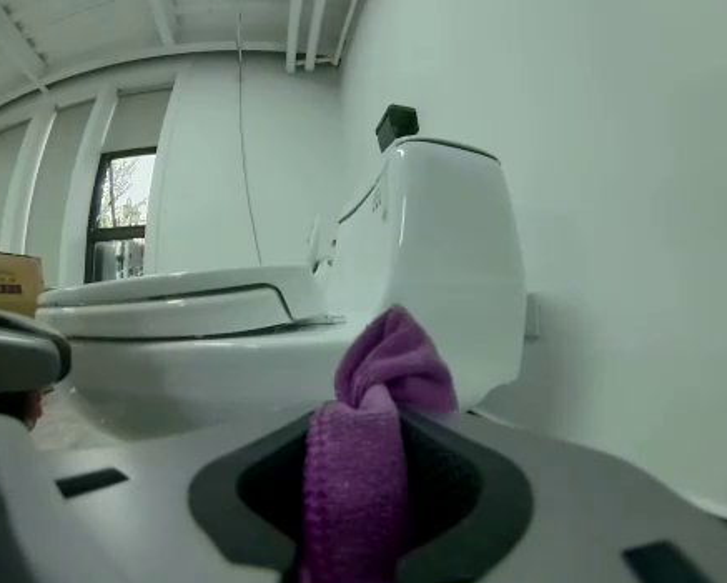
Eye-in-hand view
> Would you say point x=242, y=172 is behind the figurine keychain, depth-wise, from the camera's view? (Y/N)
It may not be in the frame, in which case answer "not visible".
not visible
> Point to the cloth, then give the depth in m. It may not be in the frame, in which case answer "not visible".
x=363, y=495, 0.07m
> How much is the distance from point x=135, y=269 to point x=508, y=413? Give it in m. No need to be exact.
About 2.60m
